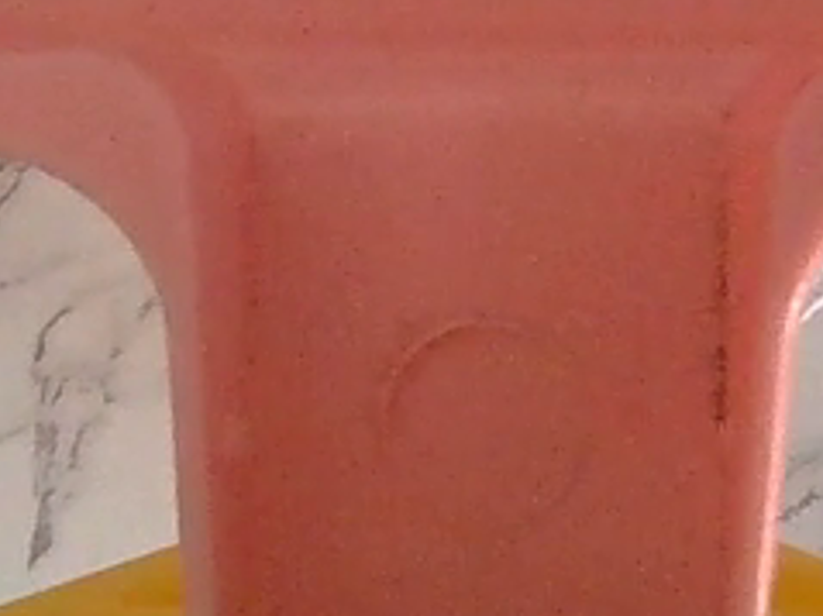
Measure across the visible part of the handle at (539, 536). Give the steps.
True size ~ 2.5 cm
Opposite edges: (184, 536), (769, 536)
Size in pixels = 769 - 184 = 585 px
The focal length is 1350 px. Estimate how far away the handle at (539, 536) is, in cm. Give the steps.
Distance = focal length * true size / size in pixels = 1350 * 2.5 / 585 = 5.8 cm
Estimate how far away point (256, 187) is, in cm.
5.5
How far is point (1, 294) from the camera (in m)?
0.117
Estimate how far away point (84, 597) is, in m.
0.077
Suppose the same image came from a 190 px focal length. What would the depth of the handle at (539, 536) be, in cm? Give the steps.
Distance = focal length * true size / size in pixels = 190 * 2.5 / 585 = 0.8 cm
